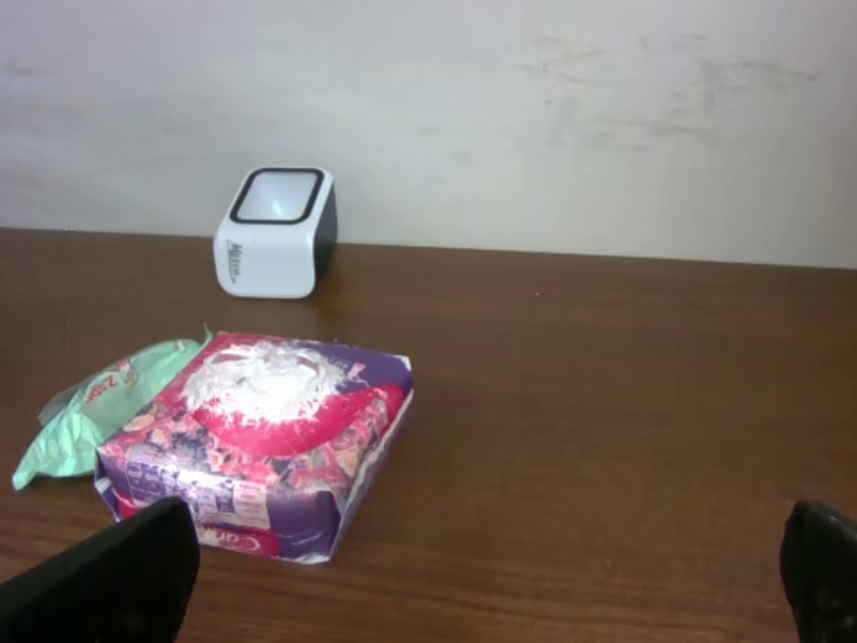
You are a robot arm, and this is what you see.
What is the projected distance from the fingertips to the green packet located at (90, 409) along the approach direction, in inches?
roughly 7.9 inches

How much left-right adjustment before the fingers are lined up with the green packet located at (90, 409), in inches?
left by 8.7 inches

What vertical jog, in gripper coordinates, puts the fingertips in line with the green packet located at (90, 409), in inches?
down by 4.3 inches

